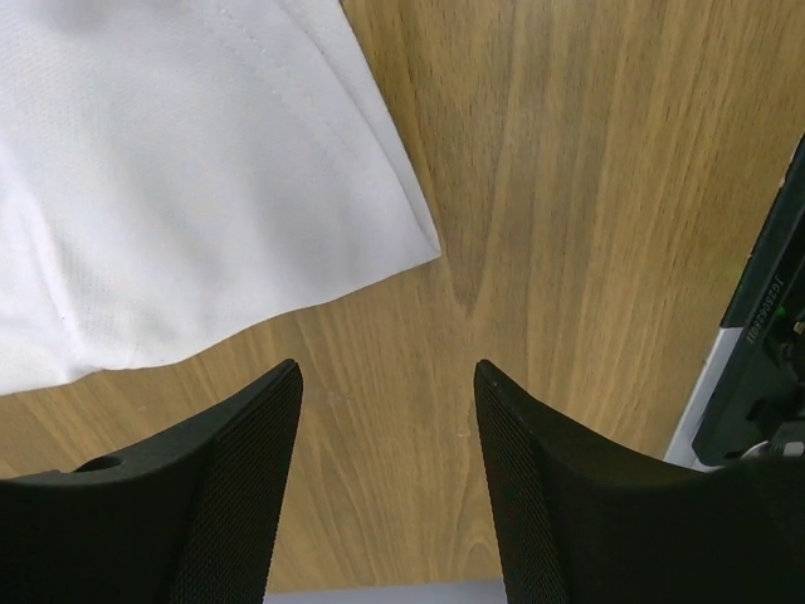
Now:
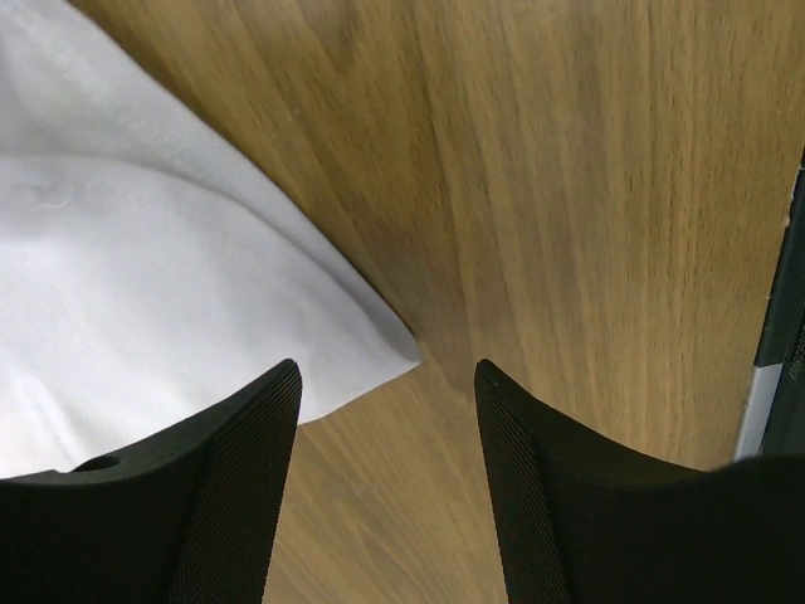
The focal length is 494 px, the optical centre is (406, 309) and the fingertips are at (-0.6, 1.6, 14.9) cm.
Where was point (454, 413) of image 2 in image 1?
[450, 326]
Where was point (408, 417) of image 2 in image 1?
[405, 323]
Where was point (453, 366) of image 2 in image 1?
[462, 273]
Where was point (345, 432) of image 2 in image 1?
[339, 329]
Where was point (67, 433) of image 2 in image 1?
[53, 271]
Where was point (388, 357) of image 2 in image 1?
[415, 245]
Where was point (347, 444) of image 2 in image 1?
[337, 344]
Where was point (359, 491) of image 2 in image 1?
[333, 401]
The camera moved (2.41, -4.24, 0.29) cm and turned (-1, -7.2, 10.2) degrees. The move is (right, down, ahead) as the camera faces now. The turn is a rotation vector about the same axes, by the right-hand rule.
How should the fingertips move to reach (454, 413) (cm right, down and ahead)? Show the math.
Same point in image 1: (450, 326)
Lens distortion: small
With the camera's turn undone = (450, 326) rotated by (1, 7.2, -10.2) degrees = (515, 304)
Parallax in y = 304 − 413 = -109 px
Pixels from centre = 304 − 309 = -5 px
Depth = (focal length × move down − pixels from centre × move ahead) ÷ parallax = (494 × (-4.24) − (-5) × 0.29) ÷ (-109) = (-2094.56 − (-1.45)) ÷ (-109) = -2093.11 ÷ (-109) = 19.2 cm
Right of the camera = (x − centre x) × depth ÷ focal length = (454 − 406) × 19.2 ÷ 494 = 1.9 cm
Down from the camera = (y − centre y) × depth ÷ focal length = (413 − 309) × 19.2 ÷ 494 = 4.0 cm
Offset = (right, down, depth) − fingertips = (1.9, 4.0, 19.2) − (-0.6, 1.6, 14.9) = (2.5, 2.4, 4.3) cm
Between the fingers? no
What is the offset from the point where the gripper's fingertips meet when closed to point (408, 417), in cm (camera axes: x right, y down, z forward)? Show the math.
Same point in image 1: (405, 323)
Lens distortion: small
With the camera's turn undone = (405, 323) rotated by (1, 7.2, -10.2) degrees = (469, 309)
Parallax in y = 309 − 417 = -108 px
Pixels from centre = 309 − 309 = 0 px
Depth = (focal length × move down − pixels from centre × move ahead) ÷ parallax = (494 × (-4.24) − 0 × 0.29) ÷ (-108) = (-2094.56 − 0) ÷ (-108) = -2094.56 ÷ (-108) = 19.4 cm
Right of the camera = (x − centre x) × depth ÷ focal length = (408 − 406) × 19.4 ÷ 494 = 0.1 cm
Down from the camera = (y − centre y) × depth ÷ focal length = (417 − 309) × 19.4 ÷ 494 = 4.2 cm
Offset = (right, down, depth) − fingertips = (0.1, 4.2, 19.4) − (-0.6, 1.6, 14.9) = (0.7, 2.6, 4.5) cm
Between the fingers? no
